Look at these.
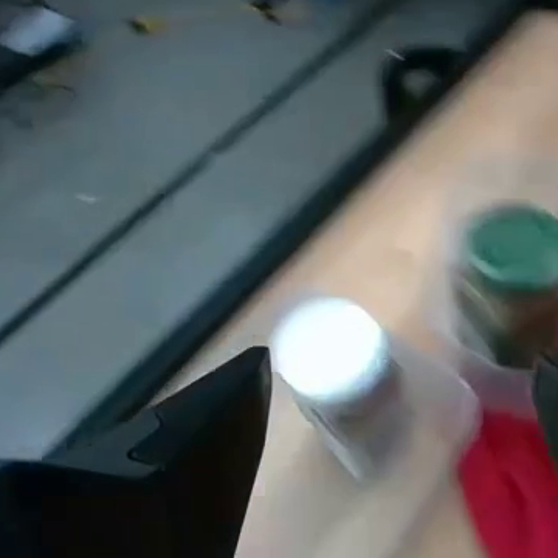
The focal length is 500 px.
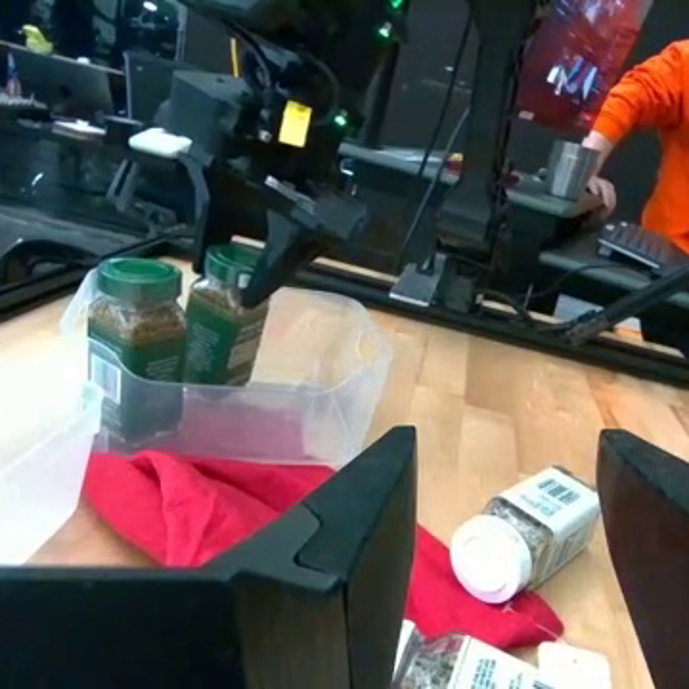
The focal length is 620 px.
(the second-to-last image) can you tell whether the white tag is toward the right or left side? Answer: left
